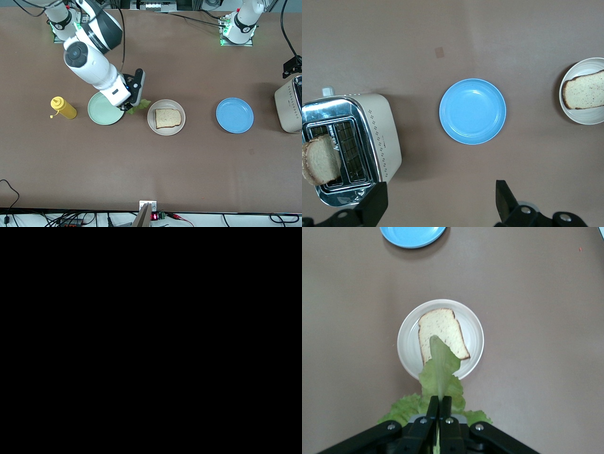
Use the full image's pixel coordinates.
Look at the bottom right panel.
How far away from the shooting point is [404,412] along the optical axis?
0.162 metres

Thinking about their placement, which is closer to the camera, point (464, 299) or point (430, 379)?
point (430, 379)

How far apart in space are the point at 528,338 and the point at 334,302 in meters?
0.508

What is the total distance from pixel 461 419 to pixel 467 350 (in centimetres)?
29.0

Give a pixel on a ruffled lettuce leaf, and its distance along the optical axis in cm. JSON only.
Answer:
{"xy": [439, 369], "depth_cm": 16.0}

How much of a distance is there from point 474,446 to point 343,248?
24.78 inches

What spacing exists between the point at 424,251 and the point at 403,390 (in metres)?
0.374

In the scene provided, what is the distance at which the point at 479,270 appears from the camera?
476mm

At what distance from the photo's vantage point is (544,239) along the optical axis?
482 mm

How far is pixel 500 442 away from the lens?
0.096m

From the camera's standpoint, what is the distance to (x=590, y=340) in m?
0.413

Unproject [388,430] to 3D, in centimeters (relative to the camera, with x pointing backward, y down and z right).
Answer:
(-10.6, 5.2, -3.8)

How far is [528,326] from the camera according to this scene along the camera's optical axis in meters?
0.431

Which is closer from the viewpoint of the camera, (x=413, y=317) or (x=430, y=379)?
(x=430, y=379)

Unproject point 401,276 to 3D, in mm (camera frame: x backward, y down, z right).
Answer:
(-489, -173, -143)

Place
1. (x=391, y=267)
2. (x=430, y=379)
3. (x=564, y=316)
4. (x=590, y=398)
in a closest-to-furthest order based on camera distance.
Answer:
(x=430, y=379), (x=590, y=398), (x=564, y=316), (x=391, y=267)

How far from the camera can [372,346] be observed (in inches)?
17.74

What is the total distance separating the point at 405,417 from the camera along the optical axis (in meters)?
0.159
